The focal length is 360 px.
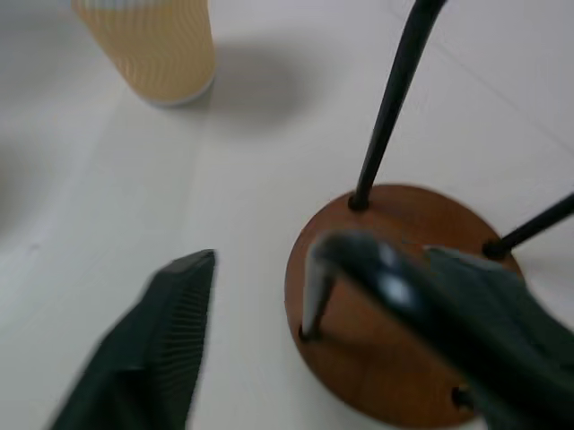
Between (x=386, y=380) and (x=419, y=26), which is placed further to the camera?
(x=386, y=380)

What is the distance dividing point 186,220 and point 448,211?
0.435 ft

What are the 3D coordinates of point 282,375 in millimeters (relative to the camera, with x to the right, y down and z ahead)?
(0, 68, 149)

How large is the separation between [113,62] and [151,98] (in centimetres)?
3.0

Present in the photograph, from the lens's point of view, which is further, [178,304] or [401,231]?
[401,231]

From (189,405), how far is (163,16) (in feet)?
0.551

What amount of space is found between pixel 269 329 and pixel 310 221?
5.6 cm

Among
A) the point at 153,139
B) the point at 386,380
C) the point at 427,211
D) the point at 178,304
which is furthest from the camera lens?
the point at 153,139

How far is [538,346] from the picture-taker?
5.9 centimetres

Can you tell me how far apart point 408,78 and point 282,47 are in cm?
15.0

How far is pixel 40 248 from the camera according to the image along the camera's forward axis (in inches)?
7.21

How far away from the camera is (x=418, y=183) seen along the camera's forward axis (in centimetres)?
18.1

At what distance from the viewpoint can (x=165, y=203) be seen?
0.627ft

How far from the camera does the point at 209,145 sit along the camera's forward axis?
206 millimetres

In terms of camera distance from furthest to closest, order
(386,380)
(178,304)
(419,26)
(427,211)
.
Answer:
1. (427,211)
2. (386,380)
3. (419,26)
4. (178,304)

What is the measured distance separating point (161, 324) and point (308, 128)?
162 millimetres

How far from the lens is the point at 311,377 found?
0.490 feet

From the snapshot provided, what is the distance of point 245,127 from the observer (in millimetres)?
210

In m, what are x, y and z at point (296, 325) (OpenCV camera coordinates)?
(0.006, 0.048, 0.156)

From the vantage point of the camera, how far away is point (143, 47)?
0.591 ft

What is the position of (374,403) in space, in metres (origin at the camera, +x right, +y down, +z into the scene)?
(0.038, 0.077, 0.144)

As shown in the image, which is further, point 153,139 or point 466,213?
point 153,139

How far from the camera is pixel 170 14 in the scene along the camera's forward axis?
167 mm
